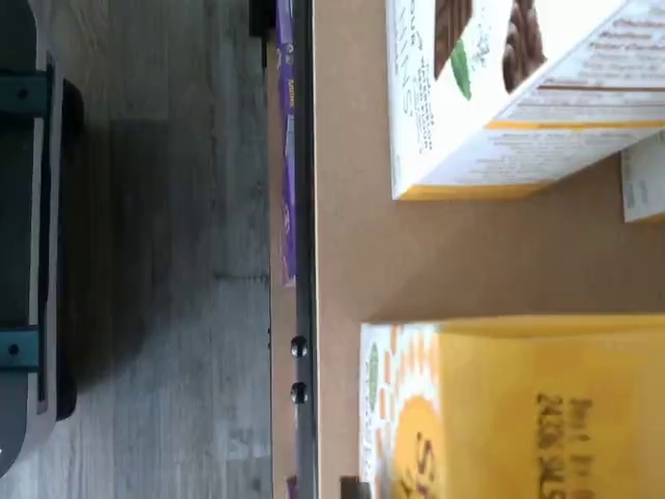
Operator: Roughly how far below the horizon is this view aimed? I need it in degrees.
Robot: 81
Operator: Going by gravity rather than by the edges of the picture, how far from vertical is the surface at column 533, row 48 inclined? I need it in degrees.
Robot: 0
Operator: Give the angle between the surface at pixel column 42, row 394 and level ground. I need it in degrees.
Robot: 89
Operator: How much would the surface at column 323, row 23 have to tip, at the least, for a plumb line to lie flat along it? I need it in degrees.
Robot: 90
